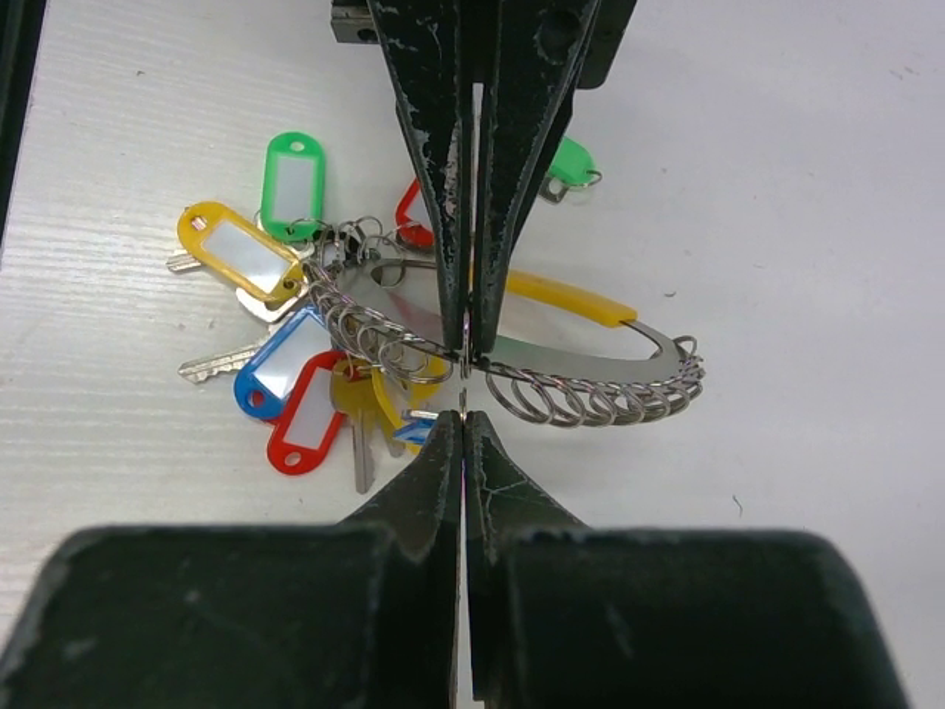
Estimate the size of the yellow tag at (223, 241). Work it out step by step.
Real span ≈ 5.0 cm
Endpoints: (183, 214), (297, 290)
Span in the image = √((297 - 183)² + (290 - 214)²) = 137 px
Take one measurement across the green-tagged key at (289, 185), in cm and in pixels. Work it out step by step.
Real span ≈ 2.2 cm
Endpoints: (262, 185), (321, 187)
Span in the image = √((321 - 262)² + (187 - 185)²) = 59 px
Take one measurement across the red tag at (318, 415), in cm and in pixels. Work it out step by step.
Real span ≈ 2.1 cm
Endpoints: (288, 401), (340, 426)
Span in the image = √((340 - 288)² + (426 - 401)²) = 58 px
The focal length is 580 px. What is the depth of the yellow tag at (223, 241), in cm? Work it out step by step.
Distance = focal length × real span / span in the image = 580 × 5.0 / 137 = 21.2 cm
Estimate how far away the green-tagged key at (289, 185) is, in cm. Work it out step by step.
Distance = focal length × real span / span in the image = 580 × 2.2 / 59 = 21.6 cm
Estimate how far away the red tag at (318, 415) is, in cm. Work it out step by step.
Distance = focal length × real span / span in the image = 580 × 2.1 / 58 = 21.0 cm
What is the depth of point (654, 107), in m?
0.29
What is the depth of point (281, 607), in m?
0.03
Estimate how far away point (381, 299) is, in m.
0.20
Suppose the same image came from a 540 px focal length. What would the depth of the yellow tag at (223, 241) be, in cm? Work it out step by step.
Distance = focal length × real span / span in the image = 540 × 5.0 / 137 = 19.7 cm
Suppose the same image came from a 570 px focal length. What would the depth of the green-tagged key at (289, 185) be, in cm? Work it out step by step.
Distance = focal length × real span / span in the image = 570 × 2.2 / 59 = 21.3 cm
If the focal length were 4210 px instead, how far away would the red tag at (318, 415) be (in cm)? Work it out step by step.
Distance = focal length × real span / span in the image = 4210 × 2.1 / 58 = 152.4 cm
